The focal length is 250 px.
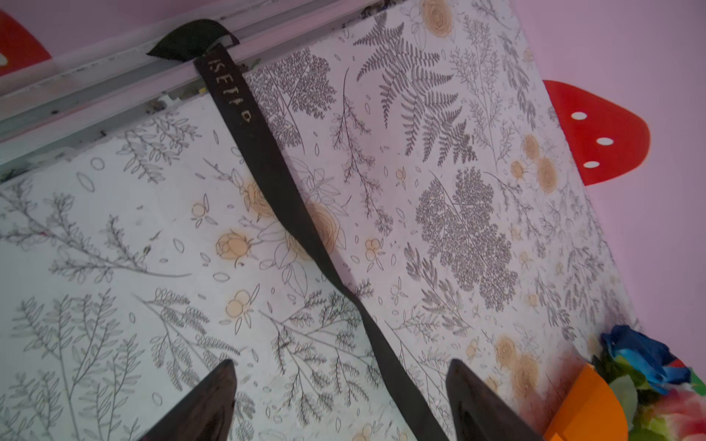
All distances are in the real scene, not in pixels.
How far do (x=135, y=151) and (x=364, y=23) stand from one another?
19.8cm

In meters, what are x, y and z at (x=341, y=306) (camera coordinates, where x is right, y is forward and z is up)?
(-0.001, 0.193, -0.055)

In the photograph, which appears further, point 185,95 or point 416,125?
point 416,125

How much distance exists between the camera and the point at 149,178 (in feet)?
0.489

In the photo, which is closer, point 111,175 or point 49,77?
point 111,175

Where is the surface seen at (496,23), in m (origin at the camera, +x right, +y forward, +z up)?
(0.175, 0.280, 0.221)

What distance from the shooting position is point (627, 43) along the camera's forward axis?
26.9 cm

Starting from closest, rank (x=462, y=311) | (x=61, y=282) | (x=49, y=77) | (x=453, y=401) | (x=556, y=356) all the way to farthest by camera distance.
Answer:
(x=453, y=401) → (x=61, y=282) → (x=49, y=77) → (x=462, y=311) → (x=556, y=356)

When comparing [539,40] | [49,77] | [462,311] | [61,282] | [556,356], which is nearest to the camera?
[61,282]

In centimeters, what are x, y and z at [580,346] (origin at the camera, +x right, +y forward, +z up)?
(30.4, 31.6, -13.8)

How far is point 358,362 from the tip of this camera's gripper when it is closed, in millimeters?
113

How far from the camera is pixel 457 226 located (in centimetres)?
24.4

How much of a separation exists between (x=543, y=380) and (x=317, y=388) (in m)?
0.275

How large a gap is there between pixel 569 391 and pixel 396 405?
0.734ft

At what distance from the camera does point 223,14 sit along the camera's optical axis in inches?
8.17

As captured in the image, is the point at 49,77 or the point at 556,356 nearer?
the point at 49,77

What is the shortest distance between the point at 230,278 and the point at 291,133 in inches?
4.16

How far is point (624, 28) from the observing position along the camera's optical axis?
0.871ft

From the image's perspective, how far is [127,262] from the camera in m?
0.143

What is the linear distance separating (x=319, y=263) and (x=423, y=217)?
0.107 metres

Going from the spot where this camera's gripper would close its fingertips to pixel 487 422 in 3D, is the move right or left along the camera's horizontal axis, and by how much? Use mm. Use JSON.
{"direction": "right", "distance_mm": 40}

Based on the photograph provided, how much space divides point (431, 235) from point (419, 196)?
35 mm

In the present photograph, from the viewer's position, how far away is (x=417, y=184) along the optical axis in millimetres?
227

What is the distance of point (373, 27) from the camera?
215 mm

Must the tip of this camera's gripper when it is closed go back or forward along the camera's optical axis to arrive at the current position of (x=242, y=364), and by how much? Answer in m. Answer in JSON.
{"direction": "forward", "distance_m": 0.070}

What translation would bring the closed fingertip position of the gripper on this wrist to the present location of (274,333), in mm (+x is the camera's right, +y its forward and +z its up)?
(-47, 79, -16)

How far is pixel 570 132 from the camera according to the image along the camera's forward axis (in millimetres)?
344
